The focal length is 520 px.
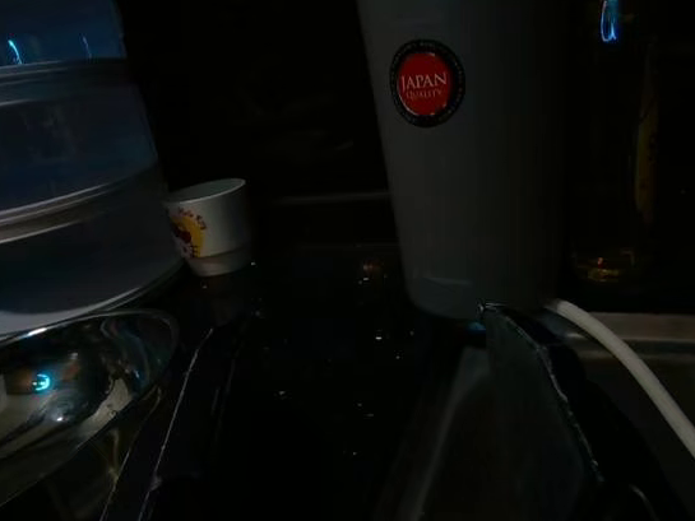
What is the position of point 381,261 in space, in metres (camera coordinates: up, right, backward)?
(0.000, 0.031, -0.477)

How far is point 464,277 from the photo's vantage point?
34.0 centimetres

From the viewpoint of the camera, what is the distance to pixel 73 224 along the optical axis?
1.382ft

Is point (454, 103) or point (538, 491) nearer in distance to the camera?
point (538, 491)

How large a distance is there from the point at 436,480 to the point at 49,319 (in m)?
0.351

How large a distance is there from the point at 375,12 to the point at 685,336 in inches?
11.26

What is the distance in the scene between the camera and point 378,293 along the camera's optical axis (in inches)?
16.58

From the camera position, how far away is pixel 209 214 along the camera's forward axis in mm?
486

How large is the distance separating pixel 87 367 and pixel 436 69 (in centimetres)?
24.7

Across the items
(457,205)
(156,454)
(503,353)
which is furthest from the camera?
(457,205)

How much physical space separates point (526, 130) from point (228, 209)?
29.4cm

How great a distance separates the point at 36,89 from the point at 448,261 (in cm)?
33.9

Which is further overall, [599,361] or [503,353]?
[599,361]

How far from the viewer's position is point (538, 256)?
33.9 cm

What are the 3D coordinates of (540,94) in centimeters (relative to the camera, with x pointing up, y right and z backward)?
(9.5, 10.9, -29.3)

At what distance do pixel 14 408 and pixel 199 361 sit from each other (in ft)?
0.829

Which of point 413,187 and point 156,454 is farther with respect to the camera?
point 413,187

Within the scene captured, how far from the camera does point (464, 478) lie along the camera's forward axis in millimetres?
283

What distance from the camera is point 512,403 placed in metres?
0.095

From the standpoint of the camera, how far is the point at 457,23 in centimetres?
27.5

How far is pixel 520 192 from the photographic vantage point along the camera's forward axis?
1.034ft

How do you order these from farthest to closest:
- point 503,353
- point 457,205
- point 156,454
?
point 457,205 > point 503,353 > point 156,454

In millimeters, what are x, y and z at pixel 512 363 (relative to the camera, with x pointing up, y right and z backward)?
(-19, 30, -95)
